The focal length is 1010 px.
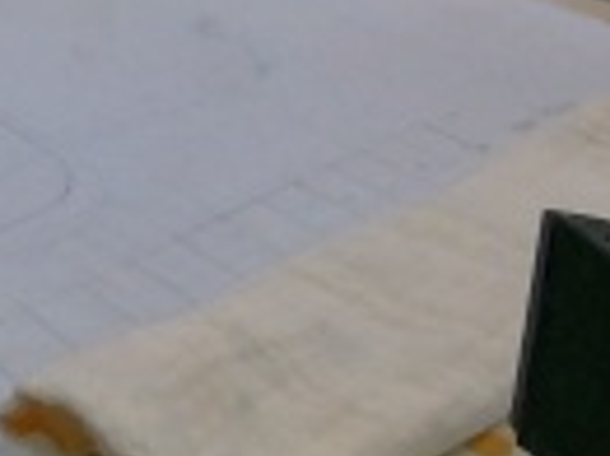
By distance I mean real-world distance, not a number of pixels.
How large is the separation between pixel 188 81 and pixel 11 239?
0.447 ft

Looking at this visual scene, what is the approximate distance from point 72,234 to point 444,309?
0.343ft

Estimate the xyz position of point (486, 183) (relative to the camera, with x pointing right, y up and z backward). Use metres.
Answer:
(0.052, 0.013, -0.328)

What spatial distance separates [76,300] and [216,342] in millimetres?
55

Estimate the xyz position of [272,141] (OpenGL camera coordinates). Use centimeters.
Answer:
(-1.3, 3.0, -36.5)

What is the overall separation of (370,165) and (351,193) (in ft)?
0.079

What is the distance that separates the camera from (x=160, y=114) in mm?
368

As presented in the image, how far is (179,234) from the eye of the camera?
0.301m

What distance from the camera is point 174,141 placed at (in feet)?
1.151

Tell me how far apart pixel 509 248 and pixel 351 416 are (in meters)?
0.090

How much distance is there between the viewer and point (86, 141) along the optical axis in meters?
0.338

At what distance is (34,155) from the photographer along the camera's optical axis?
0.323 m

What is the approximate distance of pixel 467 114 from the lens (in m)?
0.418

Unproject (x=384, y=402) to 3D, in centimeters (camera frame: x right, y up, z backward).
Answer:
(1.5, -3.7, -22.4)

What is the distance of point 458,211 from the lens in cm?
30.8

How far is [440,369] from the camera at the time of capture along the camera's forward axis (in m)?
0.237

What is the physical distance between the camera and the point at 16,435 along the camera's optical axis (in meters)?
0.195

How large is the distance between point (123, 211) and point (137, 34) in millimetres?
149
